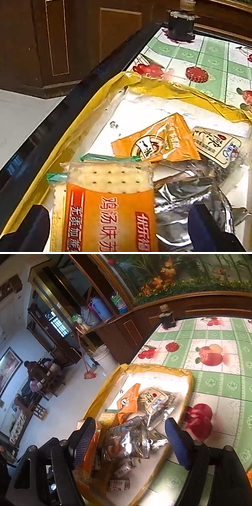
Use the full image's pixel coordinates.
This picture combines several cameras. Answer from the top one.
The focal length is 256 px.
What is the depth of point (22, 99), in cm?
159.1
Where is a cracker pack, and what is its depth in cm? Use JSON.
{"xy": [108, 245], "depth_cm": 13.4}
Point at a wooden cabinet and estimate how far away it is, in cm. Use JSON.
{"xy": [64, 36], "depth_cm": 135.7}
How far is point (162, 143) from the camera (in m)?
0.240
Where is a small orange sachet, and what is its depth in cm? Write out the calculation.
Location: (156, 139)
Endpoints: (126, 157), (193, 134)
Apparent size = sqrt((193 - 126)**2 + (157 - 134)**2) = 71 px
Real size ~ 7.0 cm
Depth = focal length * real size / apparent size = 256 * 7.0 / 71 = 25.2 cm
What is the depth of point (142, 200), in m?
0.155
